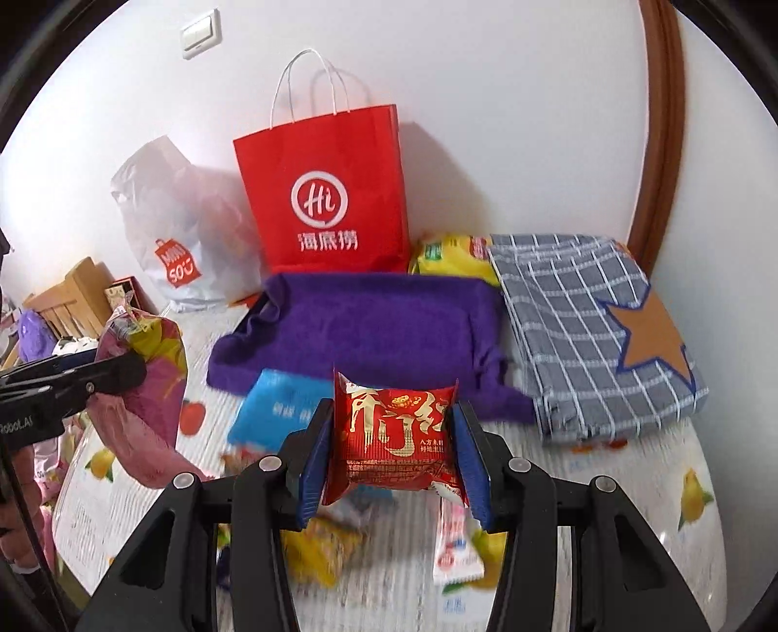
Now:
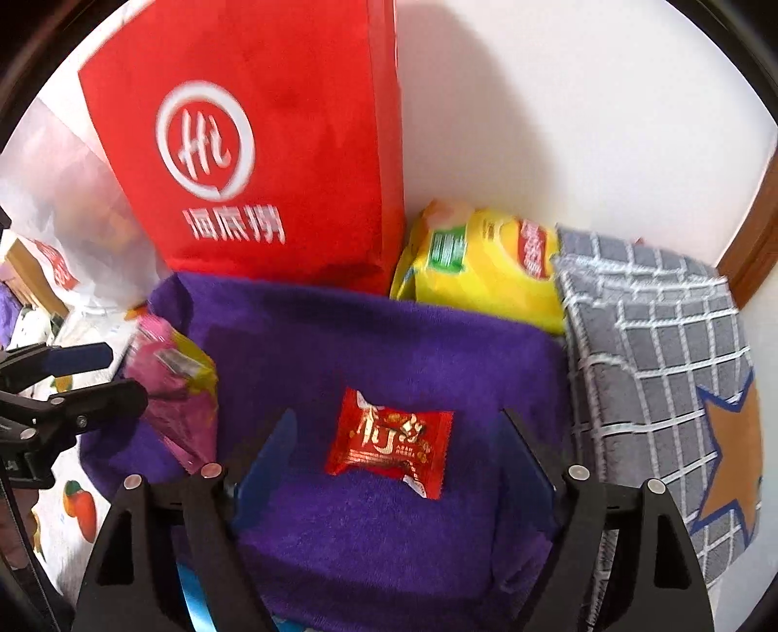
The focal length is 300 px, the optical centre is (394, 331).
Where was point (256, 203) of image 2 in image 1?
[345, 229]
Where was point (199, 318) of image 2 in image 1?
[296, 298]
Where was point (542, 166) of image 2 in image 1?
[480, 205]
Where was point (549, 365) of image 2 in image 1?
[487, 291]
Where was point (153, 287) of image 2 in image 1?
[257, 283]
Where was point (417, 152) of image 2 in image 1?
[414, 207]
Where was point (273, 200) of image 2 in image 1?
[354, 227]
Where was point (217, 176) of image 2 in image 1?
[325, 215]
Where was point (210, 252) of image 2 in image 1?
[308, 258]
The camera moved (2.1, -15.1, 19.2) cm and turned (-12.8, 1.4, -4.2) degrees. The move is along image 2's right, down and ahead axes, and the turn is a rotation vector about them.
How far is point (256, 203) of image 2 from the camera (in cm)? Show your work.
In image 1: (345, 229)
Lens distortion: too large to triangulate
Depth by eye ~ 16.2 cm
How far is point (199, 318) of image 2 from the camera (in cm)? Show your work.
In image 1: (296, 298)
Lens distortion: too large to triangulate
Depth by eye ~ 23.3 cm
